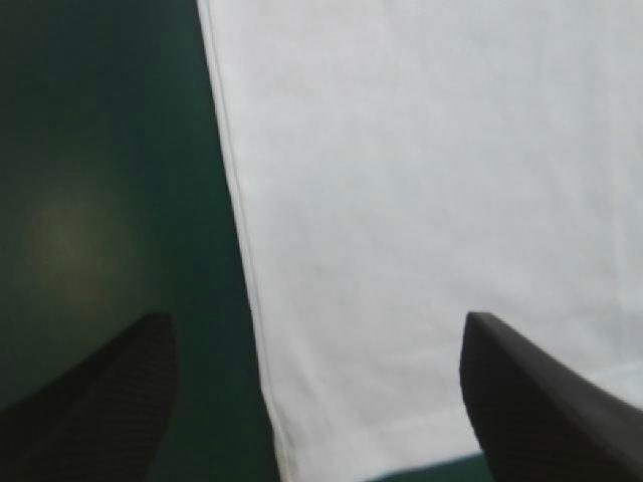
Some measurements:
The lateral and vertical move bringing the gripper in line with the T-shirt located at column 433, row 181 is 5 cm right and 1 cm up.
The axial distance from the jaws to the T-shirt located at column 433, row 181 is 10 cm.
